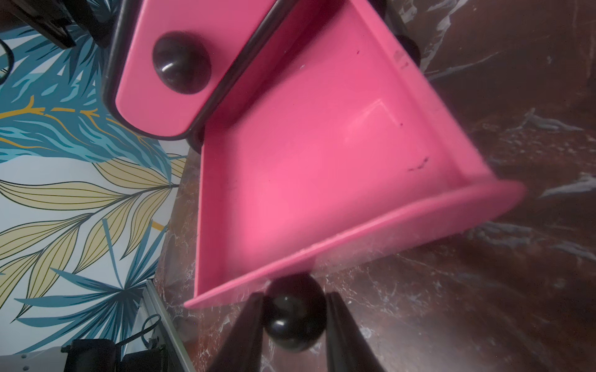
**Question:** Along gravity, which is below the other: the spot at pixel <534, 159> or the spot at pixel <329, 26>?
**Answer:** The spot at pixel <534, 159>

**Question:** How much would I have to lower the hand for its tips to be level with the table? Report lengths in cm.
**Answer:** 9.6 cm

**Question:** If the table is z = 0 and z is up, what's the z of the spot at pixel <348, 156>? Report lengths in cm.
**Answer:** 8.0 cm

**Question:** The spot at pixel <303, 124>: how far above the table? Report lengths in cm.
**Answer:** 8.4 cm

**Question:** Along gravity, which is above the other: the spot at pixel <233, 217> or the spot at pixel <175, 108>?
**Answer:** The spot at pixel <175, 108>

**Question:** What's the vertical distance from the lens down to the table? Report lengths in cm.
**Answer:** 17.2 cm

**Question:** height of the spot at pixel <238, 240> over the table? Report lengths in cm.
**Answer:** 8.7 cm

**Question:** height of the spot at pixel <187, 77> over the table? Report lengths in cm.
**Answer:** 15.1 cm

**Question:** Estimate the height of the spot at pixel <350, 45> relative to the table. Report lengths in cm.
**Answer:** 8.4 cm

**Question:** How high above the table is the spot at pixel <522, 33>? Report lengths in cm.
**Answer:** 0.0 cm

